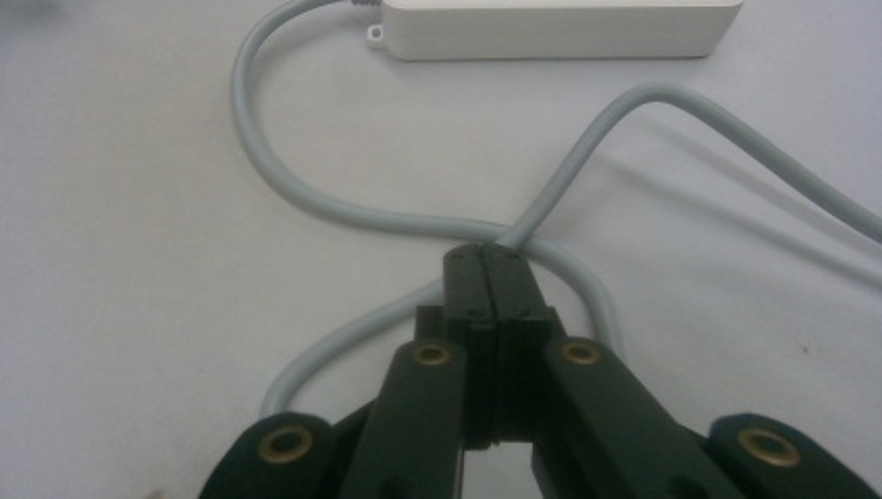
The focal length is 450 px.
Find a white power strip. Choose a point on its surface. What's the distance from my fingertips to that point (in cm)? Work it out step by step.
Where the fingertips would meet: pixel (476, 275), depth ≈ 11.2 cm
White power strip: pixel (429, 30), depth ≈ 20.6 cm
Forward = object depth − fingertip depth = 20.6 − 11.2 = 9.4 cm
Right of the fingertips ≈ -1.4 cm
Down from the fingertips ≈ -10.7 cm
Distance = √(forward² + right² + down²) = √(9.4² + (-1.4)² + (-10.7)²) = 14.3 cm
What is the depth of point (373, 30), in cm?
22.6
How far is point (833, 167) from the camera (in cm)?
19.2
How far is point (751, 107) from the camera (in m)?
0.209
